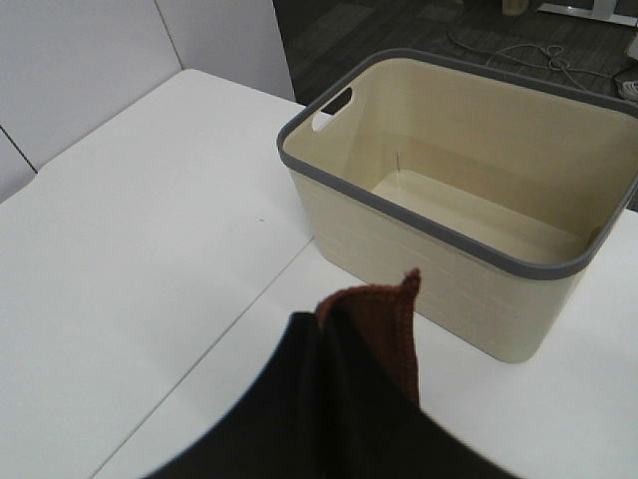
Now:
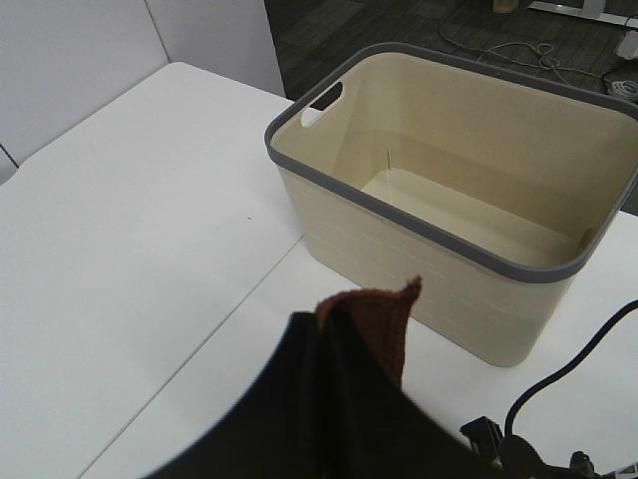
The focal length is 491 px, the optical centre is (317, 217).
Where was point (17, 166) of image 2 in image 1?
[36, 171]
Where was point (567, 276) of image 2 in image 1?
[573, 273]
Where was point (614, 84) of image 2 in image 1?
[625, 84]
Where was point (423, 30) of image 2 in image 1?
[432, 33]
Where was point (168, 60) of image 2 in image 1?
[182, 67]
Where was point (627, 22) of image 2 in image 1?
[637, 23]
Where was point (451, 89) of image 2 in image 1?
[458, 92]
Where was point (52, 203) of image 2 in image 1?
[71, 207]
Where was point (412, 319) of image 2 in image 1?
[421, 318]
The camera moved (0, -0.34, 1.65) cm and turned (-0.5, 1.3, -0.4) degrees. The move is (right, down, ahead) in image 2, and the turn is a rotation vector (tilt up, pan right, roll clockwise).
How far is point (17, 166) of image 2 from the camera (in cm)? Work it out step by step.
In image 1: (36, 171)
Lens distortion: small
Without the rotation = (36, 171) rotated by (0.5, -1.3, 0.4) degrees = (21, 164)
Disparity in x = 21 - 17 = 4 px, too small to triangulate
Estimated depth ~ 94.1 cm
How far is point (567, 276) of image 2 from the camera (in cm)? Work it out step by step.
In image 1: (573, 273)
Lens distortion: small
Without the rotation = (573, 273) rotated by (0.5, -1.3, 0.4) degrees = (558, 270)
Disparity in x = 558 - 567 = -9 px, too small to triangulate
Estimated depth ~ 41.6 cm
